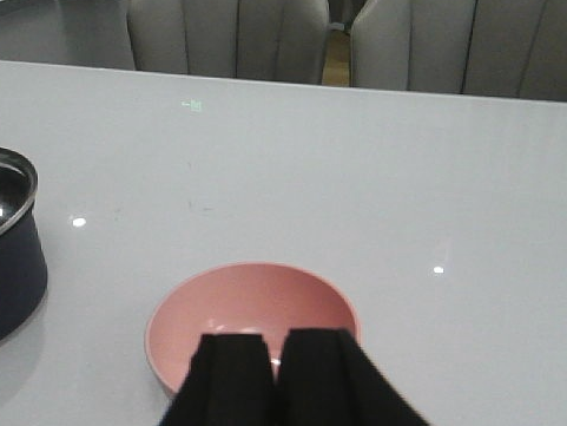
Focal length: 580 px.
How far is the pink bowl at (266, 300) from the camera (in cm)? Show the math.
Actual size: about 13.3 cm
Edges: (145, 342), (340, 294)
Apparent size = sqrt((340 - 145)^2 + (342 - 294)^2) = 201 px
Depth = focal length * actual size / apparent size = 580 * 13.3 / 201 = 38.4 cm
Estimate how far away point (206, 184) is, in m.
0.647
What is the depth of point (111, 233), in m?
0.566
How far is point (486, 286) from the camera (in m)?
0.487
